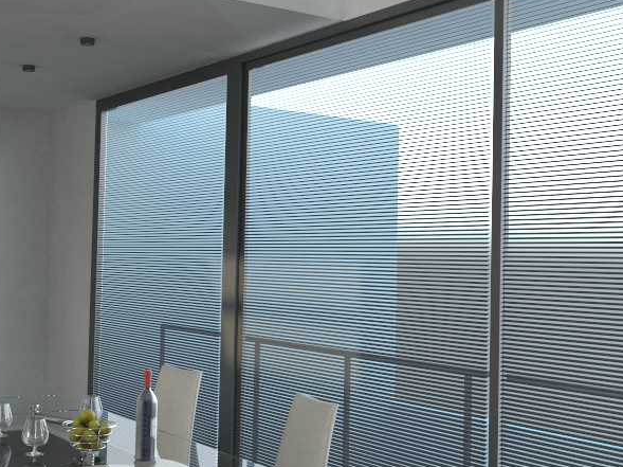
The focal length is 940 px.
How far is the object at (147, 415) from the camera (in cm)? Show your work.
Endpoints: (147, 368), (145, 462)
True span ≈ 34.1 cm
Span in the image = √((147 − 145)² + (462 − 368)²) = 94 px
Depth = focal length × true span ÷ span in the image = 940 × 34.1 ÷ 94 = 341.0 cm
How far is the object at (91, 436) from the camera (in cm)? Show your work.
Endpoints: (68, 424), (115, 424)
True span ≈ 17.9 cm
Span in the image = 115 − 68 = 47 px
Depth = focal length × true span ÷ span in the image = 940 × 17.9 ÷ 47 = 358.0 cm
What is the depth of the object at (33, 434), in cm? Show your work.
Endpoints: (35, 416), (35, 457)
True span ≈ 15.0 cm
Span in the image = 457 − 416 = 41 px
Depth = focal length × true span ÷ span in the image = 940 × 15.0 ÷ 41 = 343.9 cm
